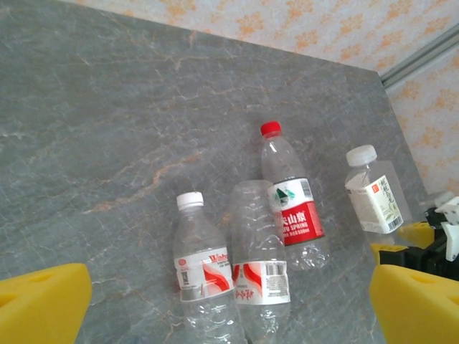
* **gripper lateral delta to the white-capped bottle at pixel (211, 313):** left by 0.019 m
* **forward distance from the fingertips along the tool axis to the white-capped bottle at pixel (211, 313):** 0.130 m
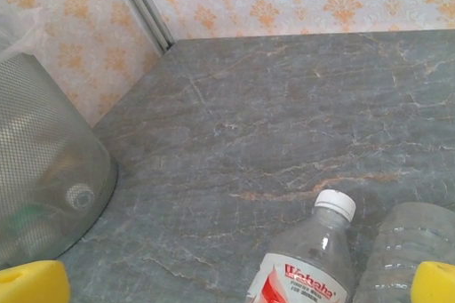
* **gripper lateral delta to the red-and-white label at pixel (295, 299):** right by 0.036 m
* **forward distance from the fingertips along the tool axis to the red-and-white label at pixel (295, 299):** 0.090 m
